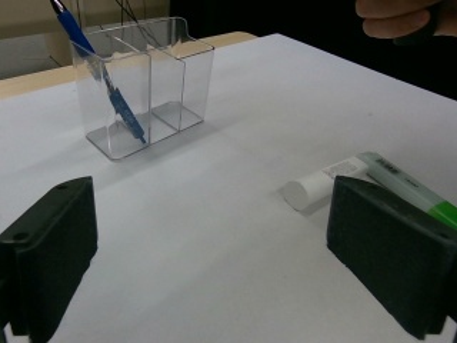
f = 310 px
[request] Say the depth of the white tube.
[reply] 0.256 meters.
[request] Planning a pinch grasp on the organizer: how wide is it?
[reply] 0.133 meters.
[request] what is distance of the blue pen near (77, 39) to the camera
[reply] 0.258 meters.
